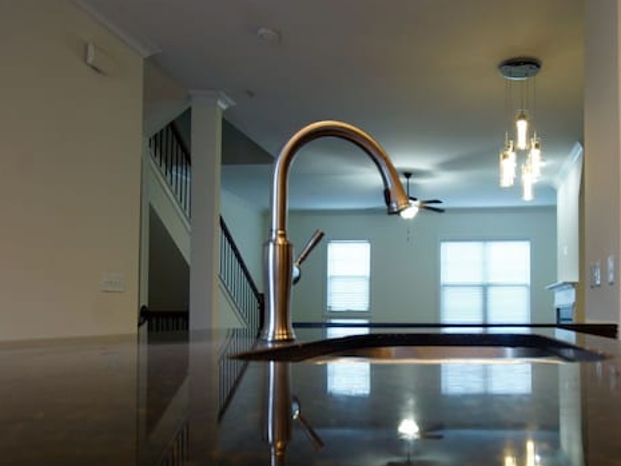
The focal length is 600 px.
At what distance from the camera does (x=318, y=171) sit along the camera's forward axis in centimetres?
736

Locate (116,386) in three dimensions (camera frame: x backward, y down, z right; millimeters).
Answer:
(-577, 145, -183)

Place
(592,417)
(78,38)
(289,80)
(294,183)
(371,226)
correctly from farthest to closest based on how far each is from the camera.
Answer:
(371,226) > (294,183) > (289,80) > (78,38) > (592,417)

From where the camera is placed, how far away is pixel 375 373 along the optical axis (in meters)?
0.69

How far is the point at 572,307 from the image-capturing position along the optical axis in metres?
6.48

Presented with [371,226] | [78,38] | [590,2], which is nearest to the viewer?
[590,2]

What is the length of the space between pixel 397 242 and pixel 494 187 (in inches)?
96.6

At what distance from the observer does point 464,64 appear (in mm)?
4040

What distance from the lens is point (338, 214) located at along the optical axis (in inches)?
413

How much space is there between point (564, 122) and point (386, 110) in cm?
162

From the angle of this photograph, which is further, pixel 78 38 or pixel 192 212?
pixel 192 212

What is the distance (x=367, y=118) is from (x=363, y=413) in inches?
197

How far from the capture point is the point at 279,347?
103 centimetres

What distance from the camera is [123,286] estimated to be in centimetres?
380

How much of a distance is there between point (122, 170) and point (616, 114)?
2806 mm

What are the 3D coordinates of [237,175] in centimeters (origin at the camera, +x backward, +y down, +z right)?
(-758, -72, -92)

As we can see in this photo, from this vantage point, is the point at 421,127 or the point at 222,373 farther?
the point at 421,127

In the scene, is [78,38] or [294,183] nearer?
[78,38]

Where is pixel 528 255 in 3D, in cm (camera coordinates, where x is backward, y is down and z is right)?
(-993, 38, 363)

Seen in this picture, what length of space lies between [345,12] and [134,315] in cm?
228

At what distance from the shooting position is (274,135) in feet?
19.1

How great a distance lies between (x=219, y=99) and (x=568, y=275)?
14.2 ft

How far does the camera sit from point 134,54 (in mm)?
3936
